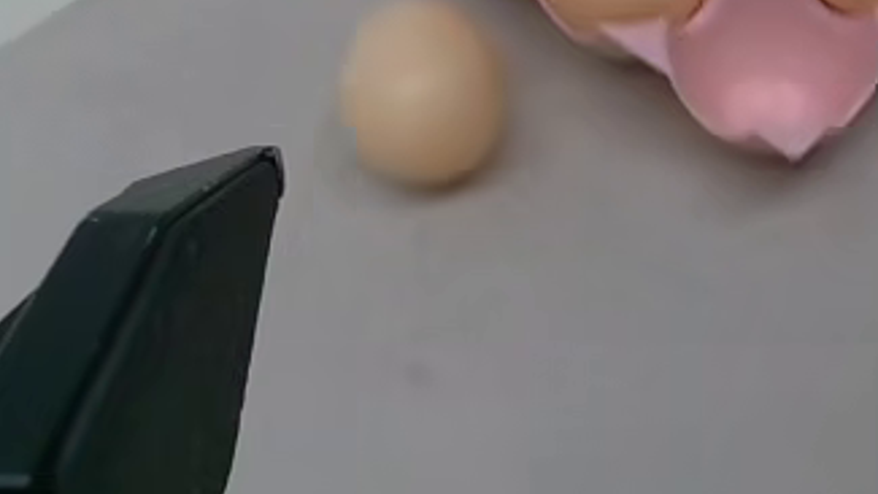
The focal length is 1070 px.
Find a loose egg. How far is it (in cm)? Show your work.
Location: (425, 93)
Endpoints: (338, 98), (505, 89)
Size in pixels = √((505 - 338)² + (98 - 89)²) = 167 px
Real size ≈ 4.0 cm
Distance = focal length × real size / size in pixels = 1070 × 4.0 / 167 = 25.6 cm
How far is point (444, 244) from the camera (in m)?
0.240
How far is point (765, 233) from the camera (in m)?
0.237
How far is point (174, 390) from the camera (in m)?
0.073
